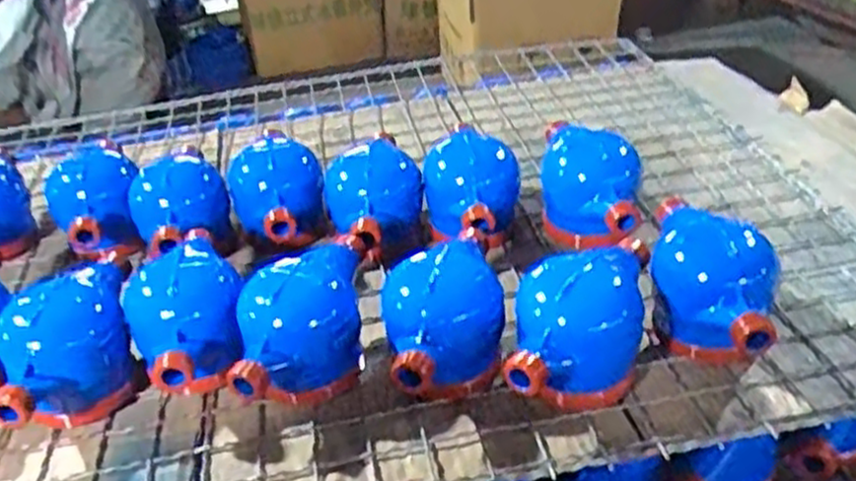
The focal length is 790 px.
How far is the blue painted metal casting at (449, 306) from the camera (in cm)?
55.3
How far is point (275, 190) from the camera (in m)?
0.716
